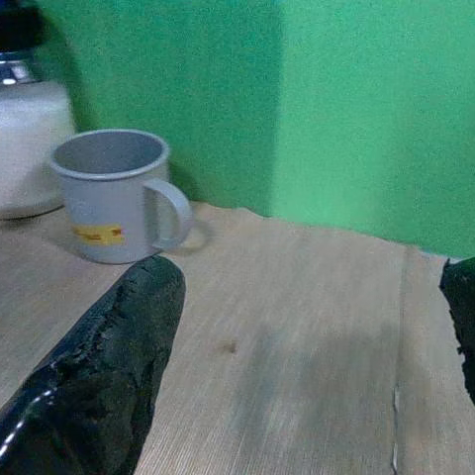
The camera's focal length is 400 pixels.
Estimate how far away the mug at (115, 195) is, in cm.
27.4
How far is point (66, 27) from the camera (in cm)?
32.1
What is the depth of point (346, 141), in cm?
30.7
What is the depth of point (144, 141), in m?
0.308
